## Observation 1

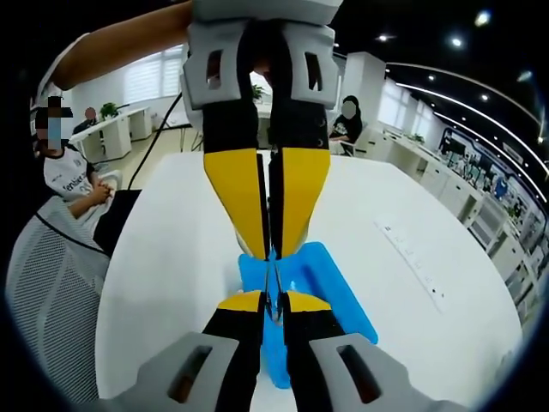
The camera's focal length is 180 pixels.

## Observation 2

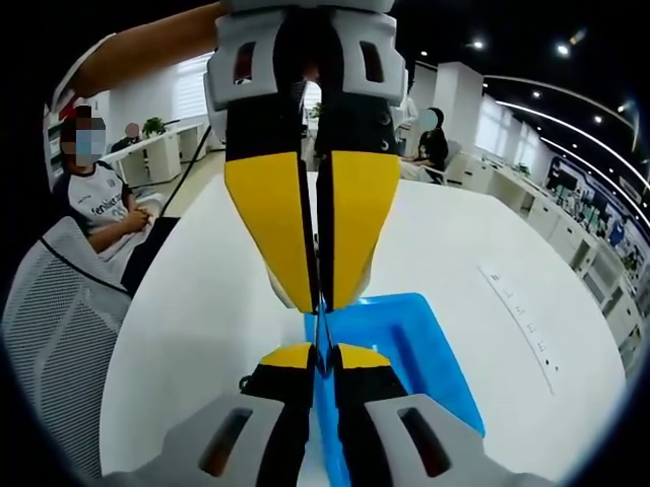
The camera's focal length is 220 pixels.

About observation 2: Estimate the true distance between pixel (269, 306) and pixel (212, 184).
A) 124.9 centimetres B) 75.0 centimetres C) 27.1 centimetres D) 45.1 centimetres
D
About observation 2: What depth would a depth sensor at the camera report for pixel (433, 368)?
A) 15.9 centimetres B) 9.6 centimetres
A
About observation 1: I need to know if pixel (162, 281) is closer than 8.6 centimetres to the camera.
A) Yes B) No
B
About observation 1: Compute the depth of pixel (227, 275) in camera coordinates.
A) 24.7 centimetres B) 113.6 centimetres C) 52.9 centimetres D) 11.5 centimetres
A
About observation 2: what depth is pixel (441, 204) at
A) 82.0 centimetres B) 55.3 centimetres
B
